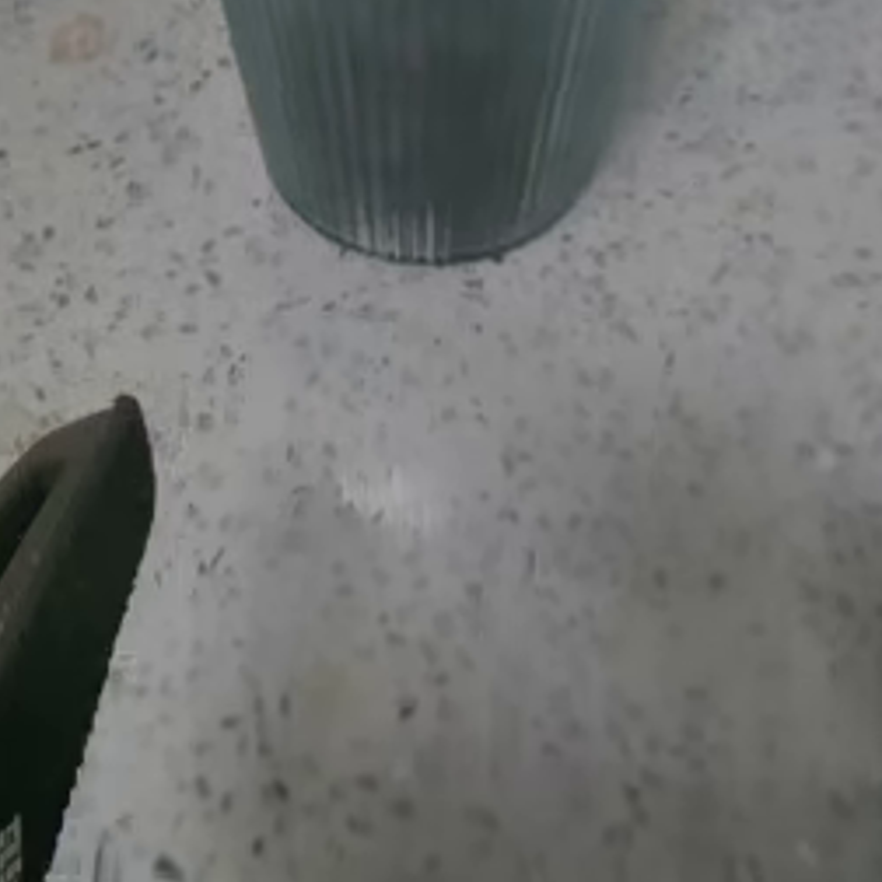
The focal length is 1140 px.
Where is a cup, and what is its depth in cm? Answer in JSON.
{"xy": [428, 43], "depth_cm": 18.1}
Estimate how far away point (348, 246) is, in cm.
22.6
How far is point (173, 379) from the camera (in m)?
0.210
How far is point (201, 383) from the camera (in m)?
0.210
